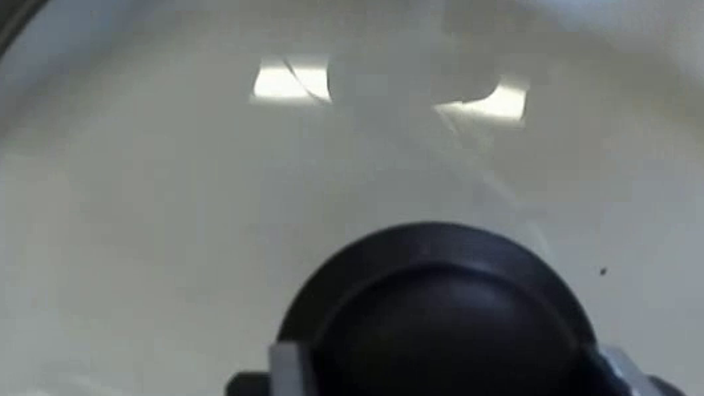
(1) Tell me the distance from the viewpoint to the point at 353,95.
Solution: 23.4 cm.
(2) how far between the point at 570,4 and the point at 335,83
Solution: 5.6 cm.
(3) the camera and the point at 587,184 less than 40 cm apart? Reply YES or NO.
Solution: YES.
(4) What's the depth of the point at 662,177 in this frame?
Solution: 23.1 cm.
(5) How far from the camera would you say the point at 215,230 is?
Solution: 23.1 cm.
